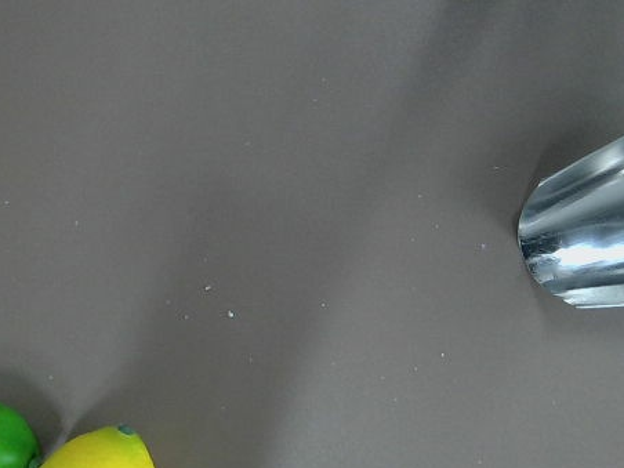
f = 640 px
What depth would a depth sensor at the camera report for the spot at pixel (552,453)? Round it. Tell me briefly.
Estimated at 13 inches.
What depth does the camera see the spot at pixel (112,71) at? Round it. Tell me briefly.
14 inches, roughly.
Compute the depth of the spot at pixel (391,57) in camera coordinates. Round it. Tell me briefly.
Estimated at 14 inches.
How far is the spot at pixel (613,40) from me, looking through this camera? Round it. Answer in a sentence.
It's roughly 14 inches from the lens.
